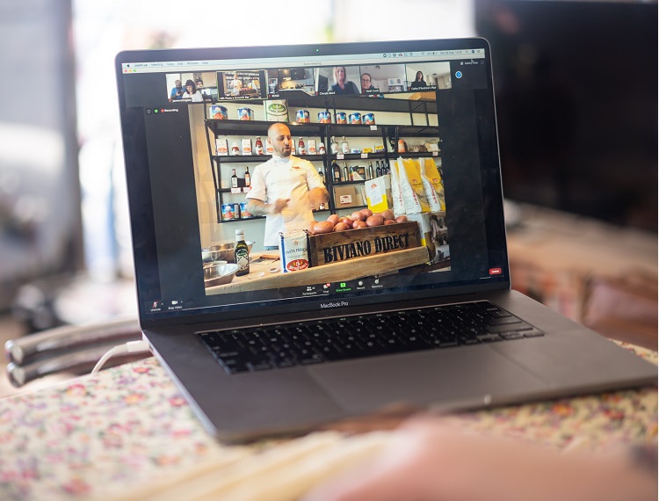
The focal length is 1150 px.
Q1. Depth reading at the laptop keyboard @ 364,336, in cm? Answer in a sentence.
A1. It's about 94.0cm away.

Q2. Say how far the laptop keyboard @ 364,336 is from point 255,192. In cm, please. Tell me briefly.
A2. Roughly 15.9cm in a straight line.

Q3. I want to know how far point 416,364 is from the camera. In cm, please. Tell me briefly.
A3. About 88.3cm from the camera.

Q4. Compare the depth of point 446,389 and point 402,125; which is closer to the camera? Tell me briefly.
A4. Point 446,389, by the look of it.

